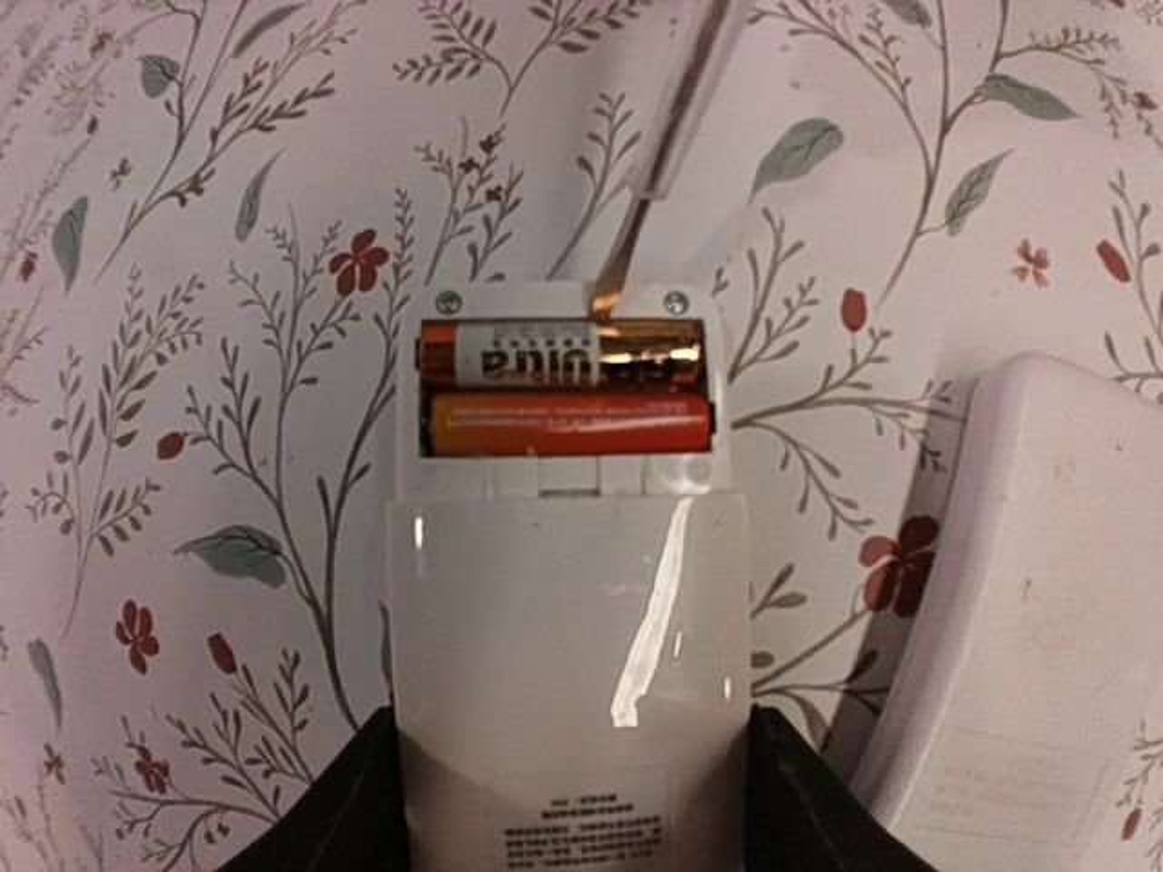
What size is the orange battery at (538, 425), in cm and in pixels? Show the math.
Physical size ≈ 4.3 cm
Edge pixels: (429, 425), (711, 425)
Apparent size = 711 - 429 = 282 px
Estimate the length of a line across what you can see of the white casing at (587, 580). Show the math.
Physical size ≈ 5.3 cm
Edge pixels: (389, 580), (747, 580)
Apparent size = 747 - 389 = 358 px
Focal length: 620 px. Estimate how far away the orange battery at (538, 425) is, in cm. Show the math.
Distance = focal length * physical size / apparent size = 620 * 4.3 / 282 = 9.5 cm
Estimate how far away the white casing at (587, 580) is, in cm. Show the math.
Distance = focal length * physical size / apparent size = 620 * 5.3 / 358 = 9.2 cm
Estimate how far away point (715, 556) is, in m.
0.089
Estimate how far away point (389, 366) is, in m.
0.118
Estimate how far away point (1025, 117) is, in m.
0.107
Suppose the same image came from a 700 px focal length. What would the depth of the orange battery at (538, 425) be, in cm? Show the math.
Distance = focal length * physical size / apparent size = 700 * 4.3 / 282 = 10.7 cm
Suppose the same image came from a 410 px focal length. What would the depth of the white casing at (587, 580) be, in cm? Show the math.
Distance = focal length * physical size / apparent size = 410 * 5.3 / 358 = 6.1 cm
